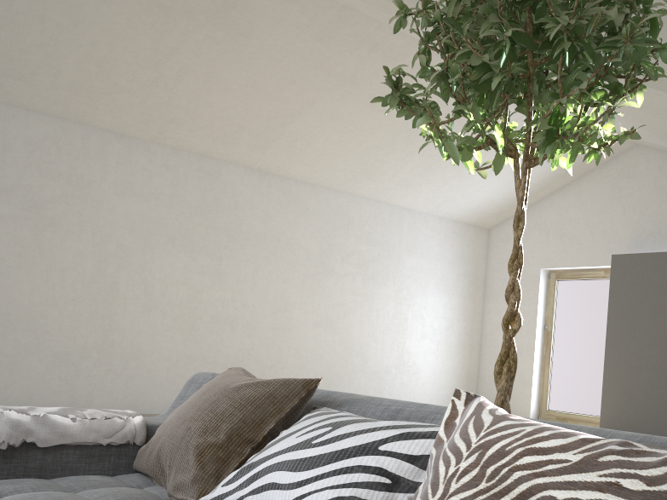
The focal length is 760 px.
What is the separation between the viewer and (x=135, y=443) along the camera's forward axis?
2.11 m

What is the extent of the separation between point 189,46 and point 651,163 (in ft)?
19.0

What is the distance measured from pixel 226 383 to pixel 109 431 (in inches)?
15.3

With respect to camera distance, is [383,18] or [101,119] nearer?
[383,18]

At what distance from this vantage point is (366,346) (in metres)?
9.64

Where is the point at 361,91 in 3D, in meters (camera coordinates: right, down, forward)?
(0.29, -1.56, 7.74)

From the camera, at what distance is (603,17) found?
5.66 ft

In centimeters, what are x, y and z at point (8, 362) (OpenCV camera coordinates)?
(-295, 103, 699)

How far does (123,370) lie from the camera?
25.1ft

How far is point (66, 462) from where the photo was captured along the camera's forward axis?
200 centimetres

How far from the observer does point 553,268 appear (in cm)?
1027

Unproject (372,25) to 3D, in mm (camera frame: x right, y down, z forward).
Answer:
(352, -1952, 6897)

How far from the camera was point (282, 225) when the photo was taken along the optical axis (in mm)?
8937

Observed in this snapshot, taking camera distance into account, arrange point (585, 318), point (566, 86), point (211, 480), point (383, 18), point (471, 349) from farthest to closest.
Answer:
point (471, 349) → point (585, 318) → point (383, 18) → point (566, 86) → point (211, 480)

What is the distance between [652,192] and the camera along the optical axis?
30.4 feet

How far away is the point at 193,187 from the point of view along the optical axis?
827cm

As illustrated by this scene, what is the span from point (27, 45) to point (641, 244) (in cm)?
703

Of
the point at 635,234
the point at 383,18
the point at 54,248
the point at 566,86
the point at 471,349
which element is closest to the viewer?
the point at 566,86

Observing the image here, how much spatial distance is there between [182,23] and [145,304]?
280cm

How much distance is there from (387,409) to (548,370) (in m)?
9.09

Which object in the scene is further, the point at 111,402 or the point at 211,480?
the point at 111,402

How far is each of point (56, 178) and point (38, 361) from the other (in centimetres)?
172
